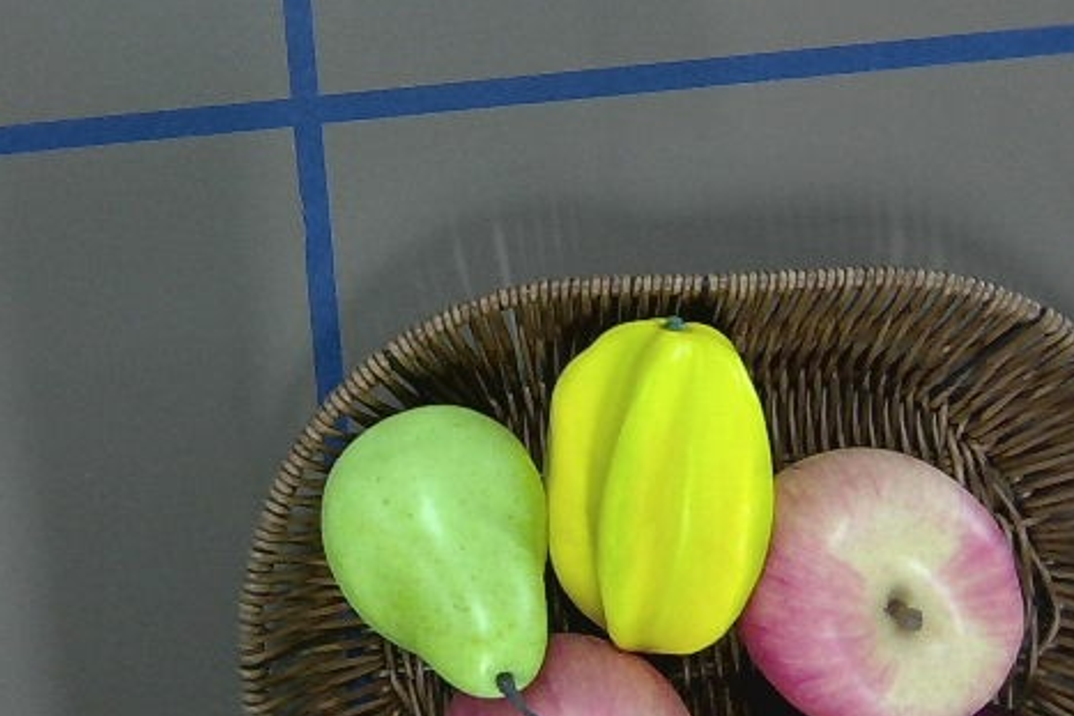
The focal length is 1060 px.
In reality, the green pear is 7cm wide.
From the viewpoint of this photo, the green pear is 30cm away.
